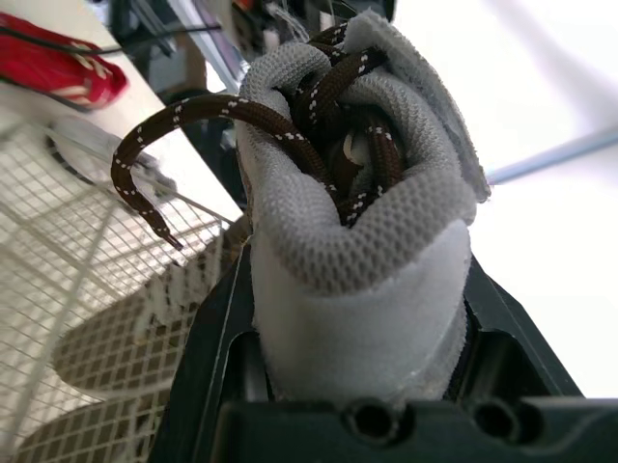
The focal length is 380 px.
estimated depth of the spot at 331,150 (centimetres):
7.1
sensor-to-spot at 450,334 distance (centimetres):
6.3
distance camera to the spot at 419,201 (centimetres):
5.7
distance the spot at 331,150 to the spot at 335,167 (centimetres):
0.5
spatial distance the spot at 419,162 to the spot at 240,271 (centimetres):
4.0
the spot at 366,63–the spot at 450,334 distance (centimetres):
5.1
the spot at 240,271 camera range (centimetres):
7.7
the spot at 419,162 depth (from camera) (centimetres):
6.2
